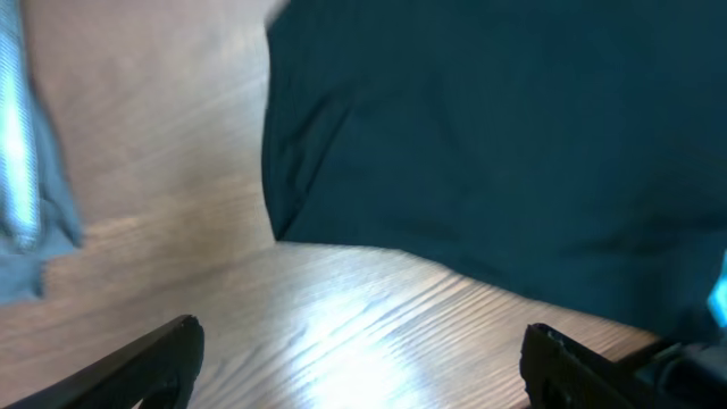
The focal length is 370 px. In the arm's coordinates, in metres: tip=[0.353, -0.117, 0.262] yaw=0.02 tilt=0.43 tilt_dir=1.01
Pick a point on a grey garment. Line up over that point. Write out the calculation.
Grey garment: at (21, 266)
Spot straight below the gripper: (295, 212)
Error right in the picture ≈ -0.214 m
Error up in the picture ≈ -0.036 m
Picture right, in the arm's axes = (cos(yaw), sin(yaw)) = (cos(0.02), sin(0.02)) = (1.000, 0.020)
Picture up, in the arm's axes = (-sin(yaw), cos(yaw)) = (-0.020, 1.000)
Move = error right × picture right + error up × picture up = -0.214 × (1.000, 0.020) + (-0.036) × (-0.020, 1.000) = (-0.213, -0.040) m
Goal = tip + move = (0.353, -0.117) + (-0.213, -0.040) = (0.140, -0.157) m
Length of the move = √((-0.213)² + (-0.040)²) = 0.217 m
Lined up before the move (within 0.02 m)? 0.217 ≥ 0.02, so no
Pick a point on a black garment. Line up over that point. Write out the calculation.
Black garment: at (495, 130)
Spot straight below the gripper: (295, 212)
Error right in the picture ≈ 0.211 m
Error up in the picture ≈ 0.084 m
Picture right, in the arm's axes = (cos(yaw), sin(yaw)) = (cos(0.02), sin(0.02)) = (1.000, 0.020)
Picture up, in the arm's axes = (-sin(yaw), cos(yaw)) = (-0.020, 1.000)
Move = error right × picture right + error up × picture up = 0.211 × (1.000, 0.020) + 0.084 × (-0.020, 1.000) = (0.209, 0.088) m
Goal = tip + move = (0.353, -0.117) + (0.209, 0.088) = (0.562, -0.029) m
Length of the move = √(0.209² + 0.088²) = 0.227 m
Lined up before the move (within 0.02 m)? 0.227 ≥ 0.02, so no
